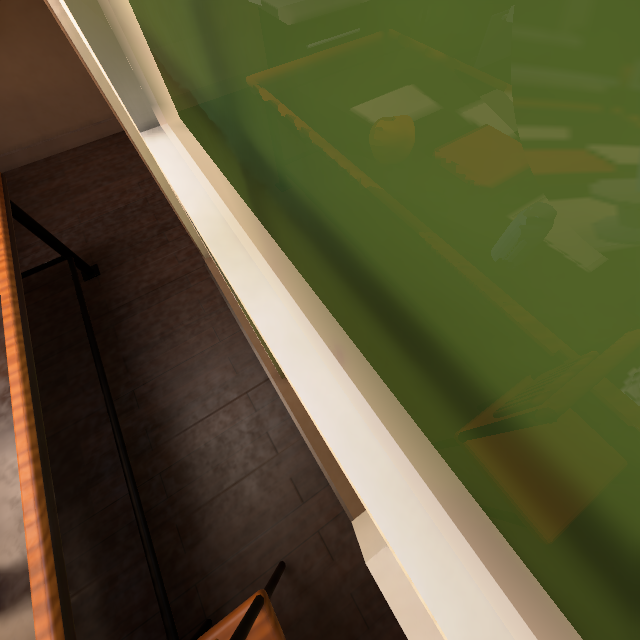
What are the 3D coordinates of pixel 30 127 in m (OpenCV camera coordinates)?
(-2.795, -1.858, 2.713)

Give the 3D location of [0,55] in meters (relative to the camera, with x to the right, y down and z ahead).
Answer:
(-2.644, -2.189, 2.326)

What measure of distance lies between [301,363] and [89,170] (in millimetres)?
3670

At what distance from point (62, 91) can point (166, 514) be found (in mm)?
3760

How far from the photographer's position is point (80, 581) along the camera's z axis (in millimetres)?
1277

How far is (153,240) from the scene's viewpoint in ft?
7.41

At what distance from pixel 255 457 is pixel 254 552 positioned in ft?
1.30

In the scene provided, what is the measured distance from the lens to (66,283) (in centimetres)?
209.0

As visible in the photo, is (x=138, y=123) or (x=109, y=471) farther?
(x=109, y=471)

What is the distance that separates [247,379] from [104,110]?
332.9 centimetres

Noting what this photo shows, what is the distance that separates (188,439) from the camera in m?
1.54

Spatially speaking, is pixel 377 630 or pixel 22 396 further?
pixel 377 630

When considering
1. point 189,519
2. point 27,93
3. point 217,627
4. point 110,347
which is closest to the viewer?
point 217,627

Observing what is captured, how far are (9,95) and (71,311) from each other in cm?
225.6

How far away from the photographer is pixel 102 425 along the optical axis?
159.7 centimetres

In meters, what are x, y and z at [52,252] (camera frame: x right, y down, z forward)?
(-2.136, -0.539, 2.244)

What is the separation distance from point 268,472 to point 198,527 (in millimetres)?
395

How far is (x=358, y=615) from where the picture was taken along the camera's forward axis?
3.889ft

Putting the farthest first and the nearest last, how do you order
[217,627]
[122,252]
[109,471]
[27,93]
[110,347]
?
[27,93]
[122,252]
[110,347]
[109,471]
[217,627]

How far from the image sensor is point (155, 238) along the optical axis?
2.27 metres

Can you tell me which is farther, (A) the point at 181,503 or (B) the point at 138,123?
(A) the point at 181,503

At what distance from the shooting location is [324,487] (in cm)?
140.8

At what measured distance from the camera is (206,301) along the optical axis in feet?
6.43
